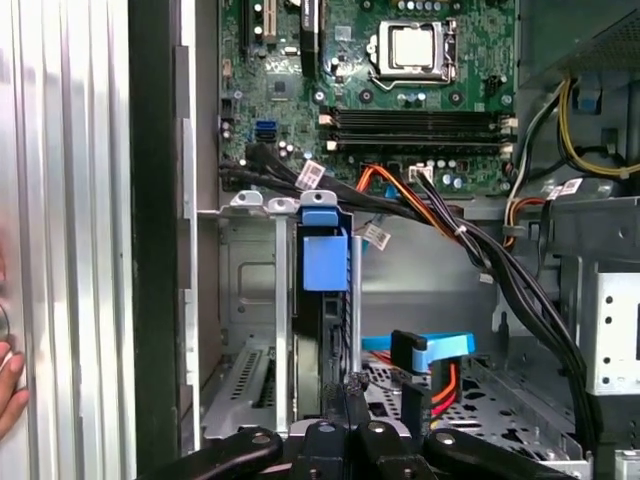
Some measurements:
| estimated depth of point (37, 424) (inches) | 13.8 |
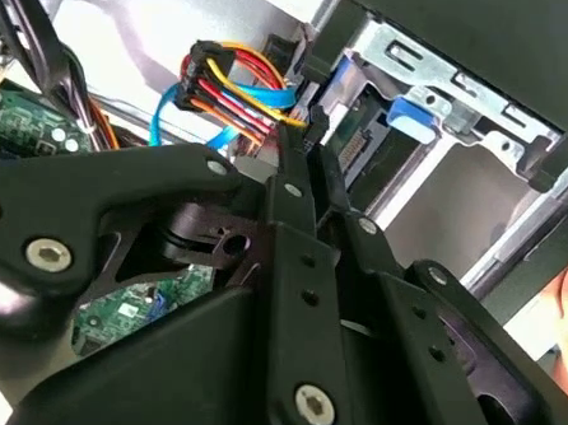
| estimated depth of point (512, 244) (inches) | 7.7 |
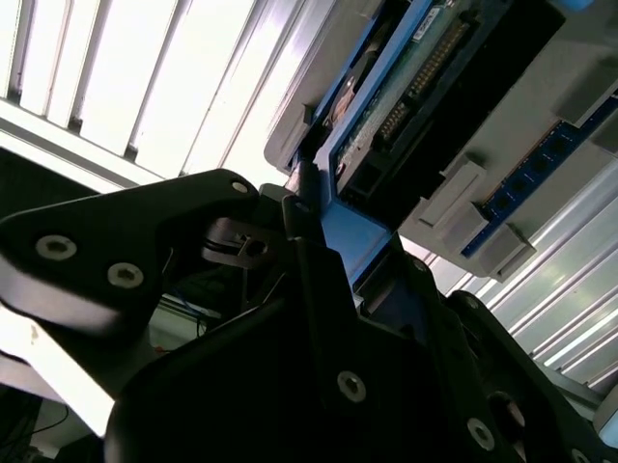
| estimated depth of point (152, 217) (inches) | 3.3 |
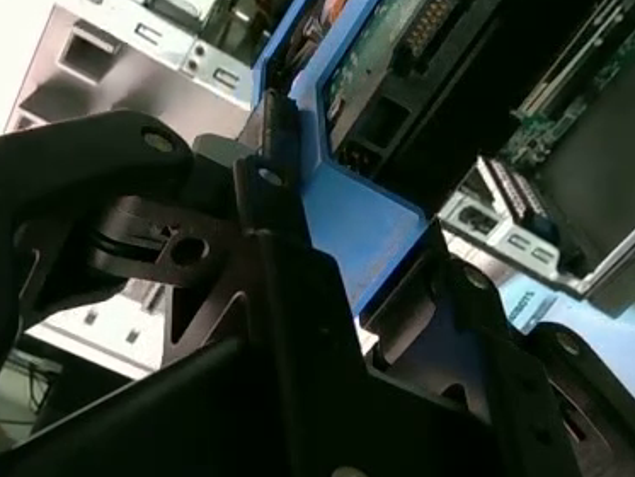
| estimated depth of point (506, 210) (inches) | 14.2 |
